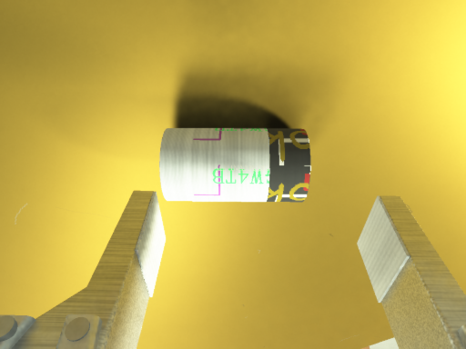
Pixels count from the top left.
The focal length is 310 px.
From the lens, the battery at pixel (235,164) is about 123 mm away.
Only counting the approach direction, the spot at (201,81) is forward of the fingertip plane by 55 mm.
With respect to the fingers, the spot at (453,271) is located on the right.
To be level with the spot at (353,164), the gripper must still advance 57 mm.
